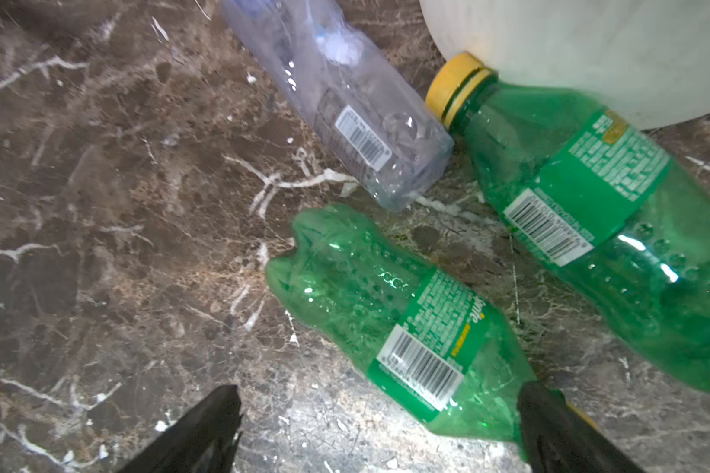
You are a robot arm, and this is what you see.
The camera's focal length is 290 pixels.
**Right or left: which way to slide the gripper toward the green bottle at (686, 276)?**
Right.

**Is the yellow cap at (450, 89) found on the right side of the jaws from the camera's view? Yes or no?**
Yes.

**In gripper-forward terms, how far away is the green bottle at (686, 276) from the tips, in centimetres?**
Around 2.0 centimetres.

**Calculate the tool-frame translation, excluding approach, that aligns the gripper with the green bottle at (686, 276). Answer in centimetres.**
10.6 centimetres right / 3.1 centimetres up.

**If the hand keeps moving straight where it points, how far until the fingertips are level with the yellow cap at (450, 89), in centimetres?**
Around 8.7 centimetres.

